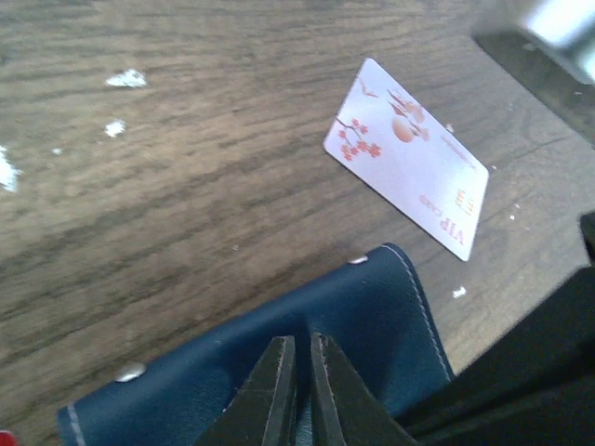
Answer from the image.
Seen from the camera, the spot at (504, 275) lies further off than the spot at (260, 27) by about 4.5 cm.
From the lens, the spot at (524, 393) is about 7.8 cm away.
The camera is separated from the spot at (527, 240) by 19.1 cm.
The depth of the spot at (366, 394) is 6.3 cm.
